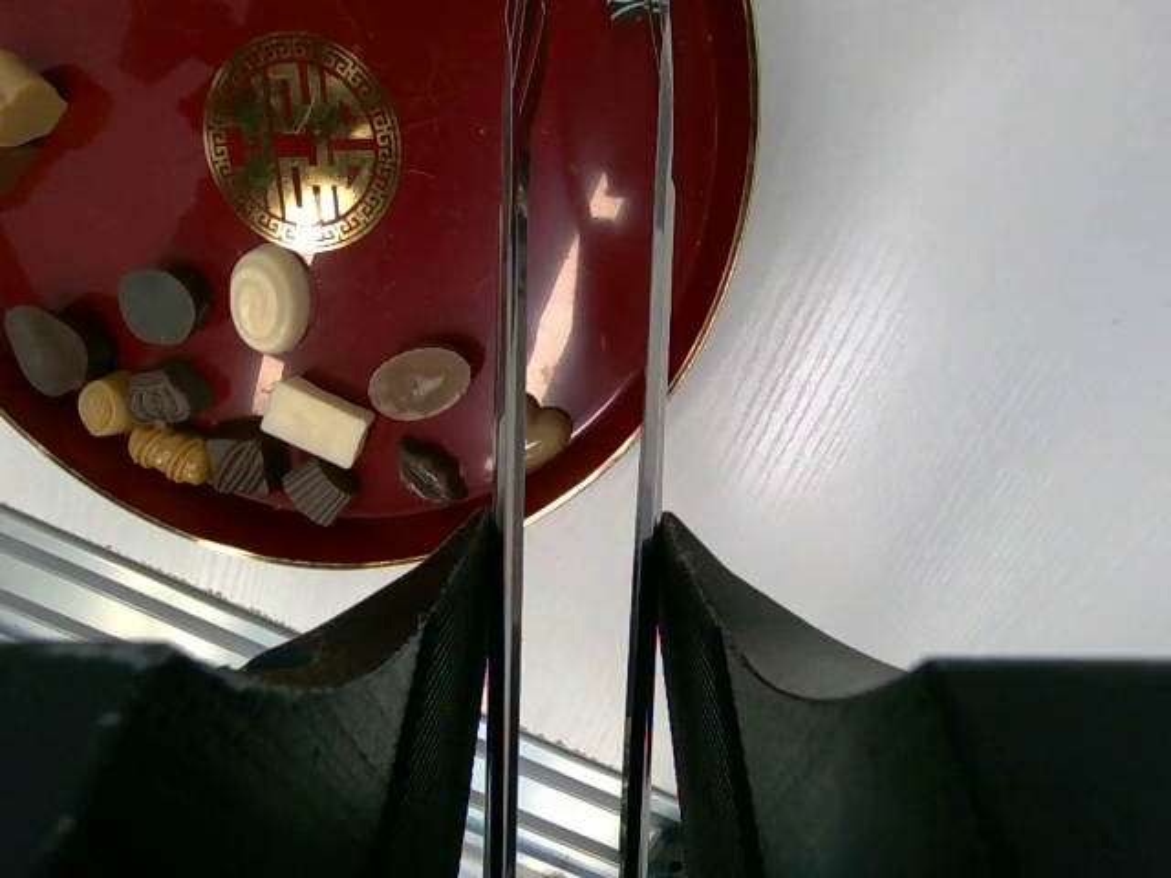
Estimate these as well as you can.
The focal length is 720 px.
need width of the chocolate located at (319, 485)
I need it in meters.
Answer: 0.025 meters
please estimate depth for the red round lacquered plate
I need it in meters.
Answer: 0.237 meters
